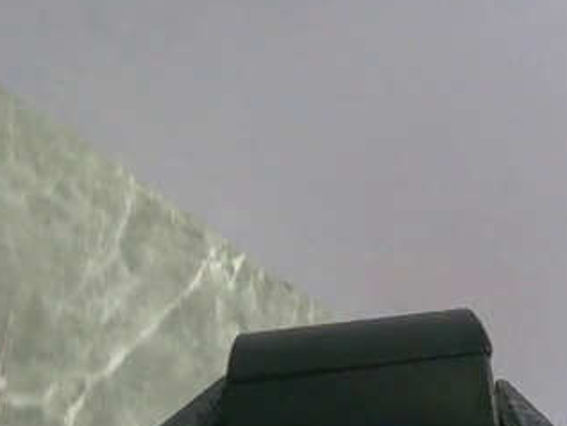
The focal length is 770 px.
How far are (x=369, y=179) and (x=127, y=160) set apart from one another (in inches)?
5.77

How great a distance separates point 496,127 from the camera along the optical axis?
1.504 ft

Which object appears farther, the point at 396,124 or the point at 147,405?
the point at 396,124

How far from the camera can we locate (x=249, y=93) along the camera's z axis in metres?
0.437

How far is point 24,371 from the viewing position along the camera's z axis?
0.373 metres

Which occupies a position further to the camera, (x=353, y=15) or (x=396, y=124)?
(x=396, y=124)

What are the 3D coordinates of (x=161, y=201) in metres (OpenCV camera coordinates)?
(-0.073, -0.006, 0.502)

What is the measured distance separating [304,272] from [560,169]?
206 millimetres

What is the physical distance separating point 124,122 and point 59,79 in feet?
0.135

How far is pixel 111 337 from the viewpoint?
0.425m

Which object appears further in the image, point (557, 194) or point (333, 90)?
point (557, 194)

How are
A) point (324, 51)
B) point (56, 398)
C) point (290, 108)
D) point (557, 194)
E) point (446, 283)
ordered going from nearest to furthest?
point (56, 398), point (324, 51), point (290, 108), point (557, 194), point (446, 283)

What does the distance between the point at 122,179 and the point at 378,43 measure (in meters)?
0.172

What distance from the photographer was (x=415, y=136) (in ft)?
1.526

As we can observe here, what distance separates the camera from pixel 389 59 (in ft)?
1.365

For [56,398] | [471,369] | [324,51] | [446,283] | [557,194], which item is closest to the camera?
[471,369]

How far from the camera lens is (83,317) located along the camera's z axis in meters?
0.414

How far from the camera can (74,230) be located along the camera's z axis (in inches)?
16.92

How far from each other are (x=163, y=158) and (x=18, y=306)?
133mm

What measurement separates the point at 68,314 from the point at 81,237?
0.046 meters

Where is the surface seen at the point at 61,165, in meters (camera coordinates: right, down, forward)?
(-0.116, -0.024, 0.440)

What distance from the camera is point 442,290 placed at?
2.027 feet

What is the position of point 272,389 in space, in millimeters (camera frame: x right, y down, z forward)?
(-1, 26, 114)
